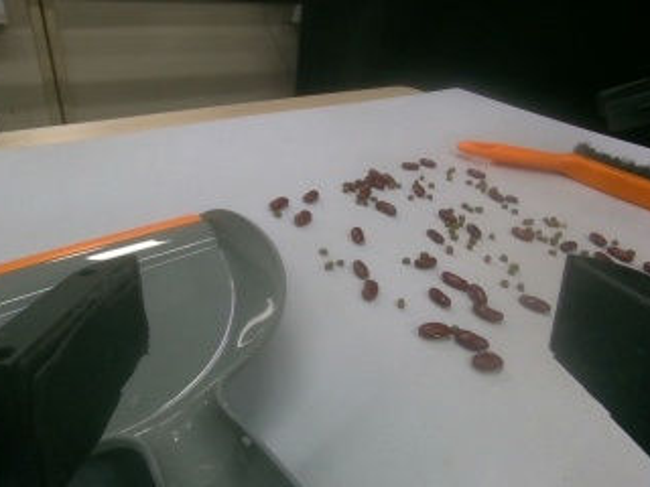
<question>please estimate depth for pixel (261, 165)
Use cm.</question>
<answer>36 centimeters</answer>
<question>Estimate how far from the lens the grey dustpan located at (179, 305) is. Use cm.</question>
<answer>21 centimeters</answer>
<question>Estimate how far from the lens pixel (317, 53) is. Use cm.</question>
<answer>158 centimeters</answer>
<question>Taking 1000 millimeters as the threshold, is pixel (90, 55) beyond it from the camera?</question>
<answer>Yes</answer>
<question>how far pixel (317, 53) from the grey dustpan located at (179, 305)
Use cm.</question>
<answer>154 centimeters</answer>
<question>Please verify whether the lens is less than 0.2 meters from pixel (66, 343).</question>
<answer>Yes</answer>
